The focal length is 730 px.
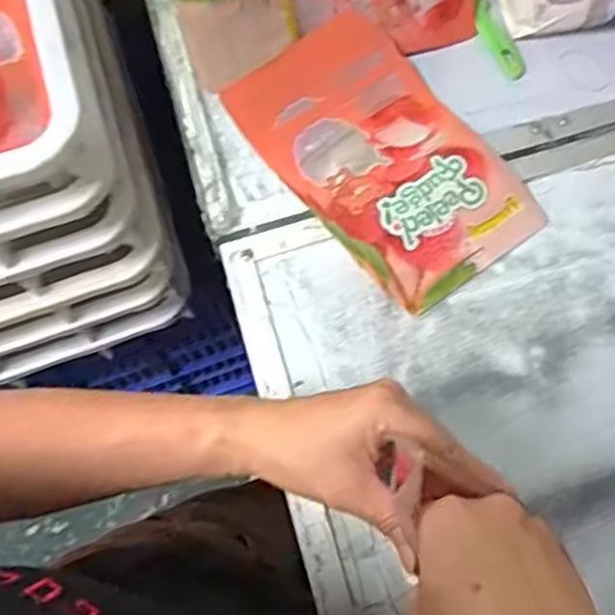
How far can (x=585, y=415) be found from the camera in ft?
1.803

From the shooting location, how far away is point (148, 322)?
82.1cm

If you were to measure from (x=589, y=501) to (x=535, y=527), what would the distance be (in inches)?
9.37

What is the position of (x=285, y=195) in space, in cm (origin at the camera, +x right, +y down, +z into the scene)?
(-1.7, -10.1, 66.2)

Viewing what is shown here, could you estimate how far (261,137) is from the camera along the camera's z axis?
666mm

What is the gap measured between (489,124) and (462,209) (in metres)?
0.105

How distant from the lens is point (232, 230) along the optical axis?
65.9 cm

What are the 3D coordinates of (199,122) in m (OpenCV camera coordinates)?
(-0.099, -0.178, 0.712)

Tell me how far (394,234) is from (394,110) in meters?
0.136

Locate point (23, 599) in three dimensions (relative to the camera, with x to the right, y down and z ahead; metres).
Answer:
(-0.111, 0.116, 0.309)

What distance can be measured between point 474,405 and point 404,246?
0.148 metres

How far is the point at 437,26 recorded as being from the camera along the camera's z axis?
69.8 centimetres

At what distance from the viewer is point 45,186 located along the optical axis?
597mm

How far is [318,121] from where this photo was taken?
670 millimetres

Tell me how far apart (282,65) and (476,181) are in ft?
0.677

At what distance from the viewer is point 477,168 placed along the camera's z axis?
638mm

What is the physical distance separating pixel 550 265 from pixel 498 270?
0.046 meters

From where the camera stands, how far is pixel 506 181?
63.5 centimetres
